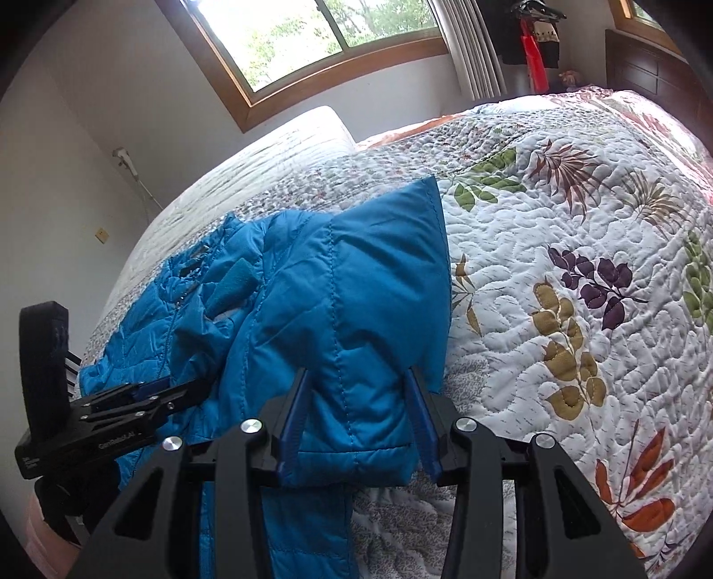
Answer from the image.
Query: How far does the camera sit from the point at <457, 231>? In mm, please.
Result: I'd estimate 218 mm.
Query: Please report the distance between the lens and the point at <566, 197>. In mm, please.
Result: Its depth is about 206 mm.
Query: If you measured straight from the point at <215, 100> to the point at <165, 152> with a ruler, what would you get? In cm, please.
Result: Somewhere around 48.7 cm.
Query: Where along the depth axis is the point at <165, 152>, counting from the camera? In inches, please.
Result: Looks like 51.0 in.
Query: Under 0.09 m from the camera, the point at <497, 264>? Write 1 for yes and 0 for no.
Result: 0
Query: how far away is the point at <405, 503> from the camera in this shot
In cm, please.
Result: The point at <405, 503> sits about 11.4 cm away.
